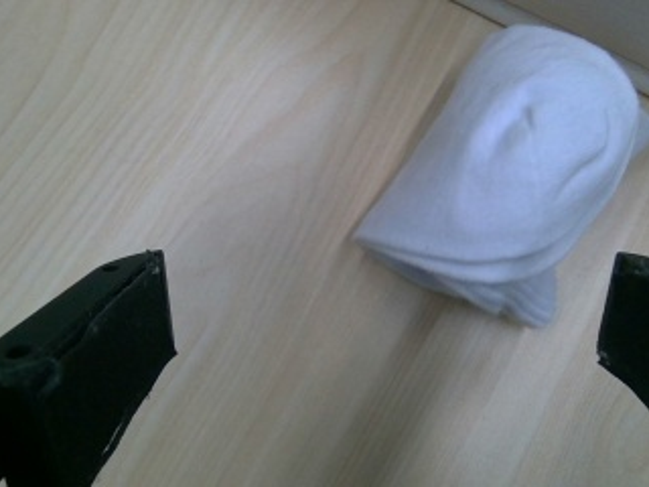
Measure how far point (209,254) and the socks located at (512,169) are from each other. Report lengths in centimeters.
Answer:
11.6cm
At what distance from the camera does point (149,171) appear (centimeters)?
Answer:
18.8cm
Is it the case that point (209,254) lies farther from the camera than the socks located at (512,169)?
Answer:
Yes
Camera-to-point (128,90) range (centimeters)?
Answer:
19.7cm
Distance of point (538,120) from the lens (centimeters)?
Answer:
12.1cm
